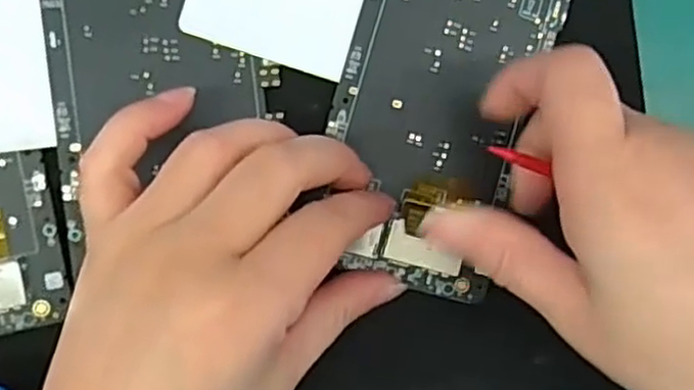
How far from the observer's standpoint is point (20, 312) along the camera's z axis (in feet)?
0.85

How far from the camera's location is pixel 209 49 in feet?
0.85

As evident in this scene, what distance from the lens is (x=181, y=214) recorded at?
0.709 ft

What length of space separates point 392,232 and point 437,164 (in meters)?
0.03

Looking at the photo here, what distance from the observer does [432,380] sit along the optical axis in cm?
27.2

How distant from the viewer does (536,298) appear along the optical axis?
208 mm

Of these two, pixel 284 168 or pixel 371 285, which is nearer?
pixel 284 168

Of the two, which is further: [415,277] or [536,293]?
[415,277]

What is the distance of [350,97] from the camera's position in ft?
0.85

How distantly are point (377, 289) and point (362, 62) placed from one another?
0.08 m

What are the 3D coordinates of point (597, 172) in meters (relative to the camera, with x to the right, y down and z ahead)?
(0.068, -0.006, 0.195)

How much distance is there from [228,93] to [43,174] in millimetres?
66

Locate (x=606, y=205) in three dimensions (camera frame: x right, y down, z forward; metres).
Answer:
(0.070, 0.003, 0.193)

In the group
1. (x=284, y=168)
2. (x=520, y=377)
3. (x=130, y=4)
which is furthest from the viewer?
(x=520, y=377)

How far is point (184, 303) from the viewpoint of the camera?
0.20m

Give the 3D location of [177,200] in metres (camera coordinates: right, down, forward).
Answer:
(-0.048, 0.001, 0.217)

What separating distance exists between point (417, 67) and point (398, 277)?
0.07 meters

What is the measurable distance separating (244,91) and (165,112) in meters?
0.04

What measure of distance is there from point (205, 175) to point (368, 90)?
0.232 feet

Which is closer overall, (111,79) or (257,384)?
(257,384)

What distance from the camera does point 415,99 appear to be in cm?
26.3

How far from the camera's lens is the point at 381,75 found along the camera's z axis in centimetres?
26.0

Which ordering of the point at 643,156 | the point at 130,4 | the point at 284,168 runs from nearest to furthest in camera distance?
the point at 643,156, the point at 284,168, the point at 130,4
